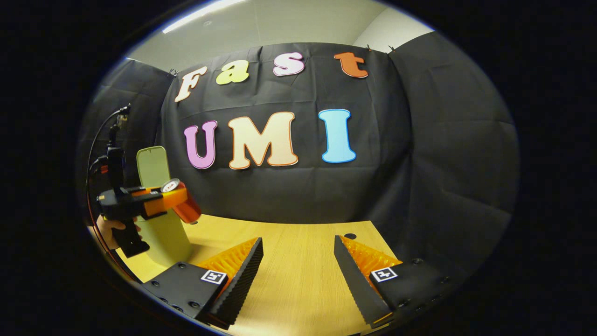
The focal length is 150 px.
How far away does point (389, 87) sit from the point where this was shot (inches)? 25.1 inches
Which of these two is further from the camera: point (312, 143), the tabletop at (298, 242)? point (312, 143)
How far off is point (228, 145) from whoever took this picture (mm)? 756 millimeters
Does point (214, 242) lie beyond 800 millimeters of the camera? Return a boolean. false
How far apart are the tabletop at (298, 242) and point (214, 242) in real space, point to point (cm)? 37.6 centimeters
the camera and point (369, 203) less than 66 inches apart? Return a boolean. true
